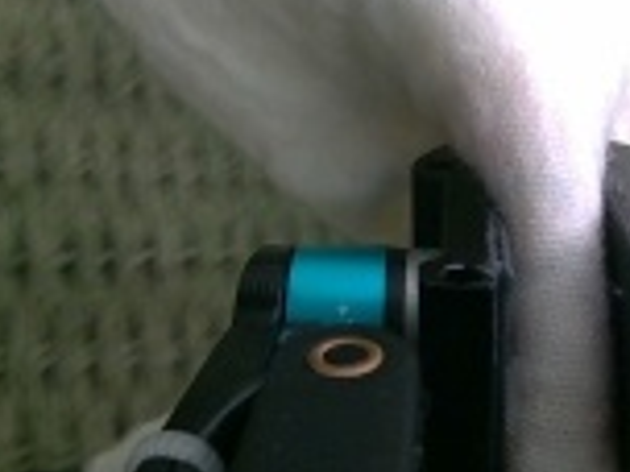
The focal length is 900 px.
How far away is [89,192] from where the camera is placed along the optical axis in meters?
0.233

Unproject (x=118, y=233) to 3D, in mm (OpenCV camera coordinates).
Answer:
(-47, -1, 233)

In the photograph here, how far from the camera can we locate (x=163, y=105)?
247mm

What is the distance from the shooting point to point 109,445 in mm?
221

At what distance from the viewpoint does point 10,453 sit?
211 mm

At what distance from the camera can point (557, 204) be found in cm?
8.6

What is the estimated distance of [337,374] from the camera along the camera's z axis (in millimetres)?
69

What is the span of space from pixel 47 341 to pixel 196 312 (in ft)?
0.119

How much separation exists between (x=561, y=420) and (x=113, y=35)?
190 mm

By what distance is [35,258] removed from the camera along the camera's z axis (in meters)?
0.223

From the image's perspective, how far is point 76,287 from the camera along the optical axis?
22.6cm

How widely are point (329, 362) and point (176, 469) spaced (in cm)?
1.4

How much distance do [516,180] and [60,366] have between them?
15.8 cm

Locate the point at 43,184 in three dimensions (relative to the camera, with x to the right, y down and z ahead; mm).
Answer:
(-64, -13, 228)

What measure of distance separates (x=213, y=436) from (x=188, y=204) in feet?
0.575

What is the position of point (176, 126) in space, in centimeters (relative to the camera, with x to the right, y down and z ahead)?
(-3.6, -3.0, 24.8)

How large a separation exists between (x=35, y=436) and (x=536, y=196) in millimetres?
160

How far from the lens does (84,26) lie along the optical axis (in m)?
0.242
